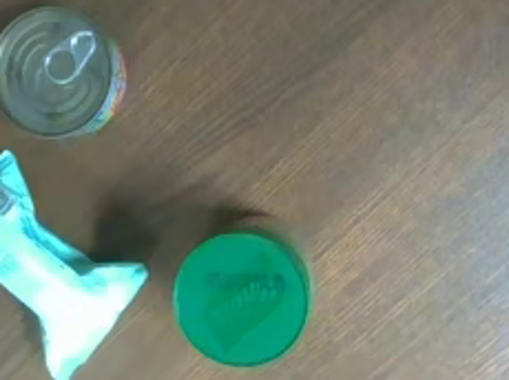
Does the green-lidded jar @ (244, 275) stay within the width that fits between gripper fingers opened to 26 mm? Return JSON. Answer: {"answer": false}
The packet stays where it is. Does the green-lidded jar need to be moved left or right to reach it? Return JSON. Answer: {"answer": "left"}
